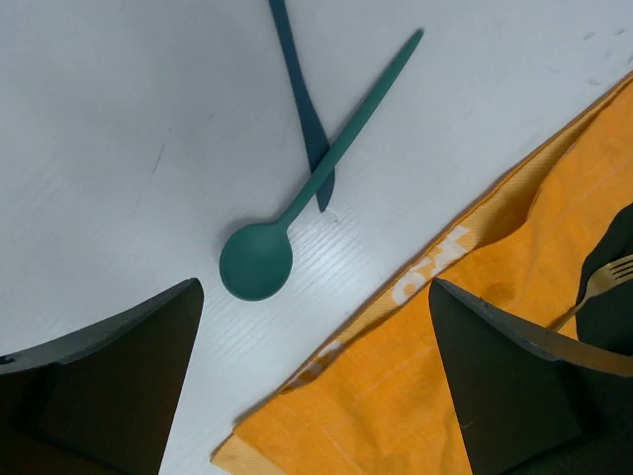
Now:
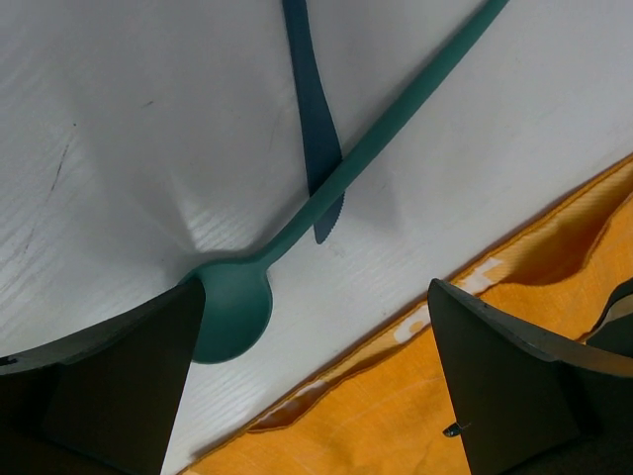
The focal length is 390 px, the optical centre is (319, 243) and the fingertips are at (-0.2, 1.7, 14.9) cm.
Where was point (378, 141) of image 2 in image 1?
[353, 132]
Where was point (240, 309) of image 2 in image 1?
[269, 260]
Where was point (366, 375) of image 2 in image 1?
[374, 335]
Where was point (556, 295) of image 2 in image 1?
[512, 246]
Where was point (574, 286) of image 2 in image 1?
[524, 238]
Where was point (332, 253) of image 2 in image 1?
[332, 220]
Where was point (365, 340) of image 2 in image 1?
[369, 302]
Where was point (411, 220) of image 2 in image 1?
[388, 195]
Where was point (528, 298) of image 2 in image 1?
[495, 256]
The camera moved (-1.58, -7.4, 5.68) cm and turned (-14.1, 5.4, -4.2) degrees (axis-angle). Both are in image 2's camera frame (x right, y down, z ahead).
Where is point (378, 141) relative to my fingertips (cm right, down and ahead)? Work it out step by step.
Match in image 1: (353, 132)
Lens distortion: small
Without the rotation = (353, 132) rotated by (14.1, -5.4, 4.2) degrees = (330, 21)
Disparity in y = 21 - 141 = -120 px
Pixels from centre = 21 - 243 = -222 px
Depth = (focal length * move down - pixels from centre * move ahead) / disparity = (390 * (-7.4) - (-222) * 5.68) / (-120) = (-2886 - (-1260.96)) / (-120) = -1625.04 / (-120) = 13.5 cm
Right of the camera = (x - centre x) * depth / focal length = (378 - 319) * 13.5 / 390 = 2.0 cm
Down from the camera = (y - centre y) * depth / focal length = (141 - 243) * 13.5 / 390 = -3.5 cm
Offset = (right, down, depth) - fingertips = (2.0, -3.5, 13.5) - (-0.2, 1.7, 14.9) = (2.2, -5.2, -1.4) cm
Is that point where the fingertips would close? no
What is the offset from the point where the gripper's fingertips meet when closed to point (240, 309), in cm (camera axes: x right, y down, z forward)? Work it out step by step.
Match in image 1: (269, 260)
Lens distortion: small
Without the rotation = (269, 260) rotated by (14.1, -5.4, 4.2) degrees = (232, 157)
Disparity in y = 157 - 309 = -152 px
Pixels from centre = 157 - 243 = -86 px
Depth = (focal length * move down - pixels from centre * move ahead) / disparity = (390 * (-7.4) - (-86) * 5.68) / (-152) = (-2886 - (-488.48)) / (-152) = -2397.52 / (-152) = 15.8 cm
Right of the camera = (x - centre x) * depth / focal length = (240 - 319) * 15.8 / 390 = -3.2 cm
Down from the camera = (y - centre y) * depth / focal length = (309 - 243) * 15.8 / 390 = 2.7 cm
Offset = (right, down, depth) - fingertips = (-3.2, 2.7, 15.8) - (-0.2, 1.7, 14.9) = (-3.0, 1.0, 0.9) cm
Is that point where the fingertips would close? maybe
